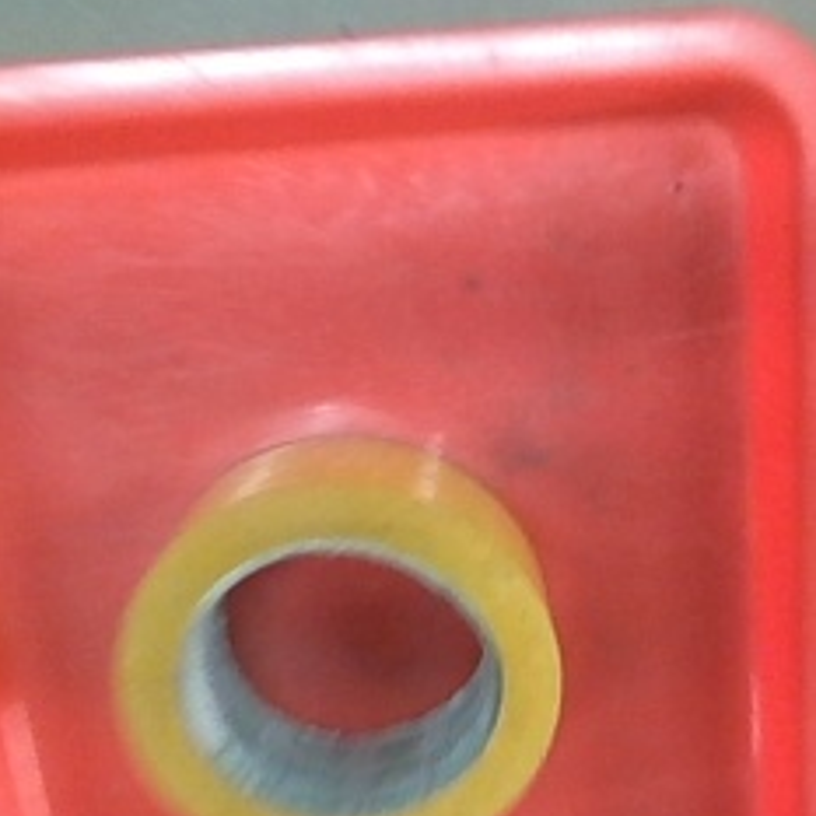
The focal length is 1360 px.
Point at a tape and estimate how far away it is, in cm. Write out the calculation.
Location: (313, 800)
Opposite edges: (175, 534), (520, 792)
Size in the image = √((520 - 175)² + (792 - 534)²) = 431 px
Real size ≈ 11.3 cm
Depth = focal length · real size / size in the image = 1360 · 11.3 / 431 = 35.7 cm
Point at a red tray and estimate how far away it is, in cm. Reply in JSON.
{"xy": [555, 257], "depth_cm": 36.1}
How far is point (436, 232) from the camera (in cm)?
35.7
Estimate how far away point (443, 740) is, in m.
0.39
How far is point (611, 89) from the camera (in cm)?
33.3
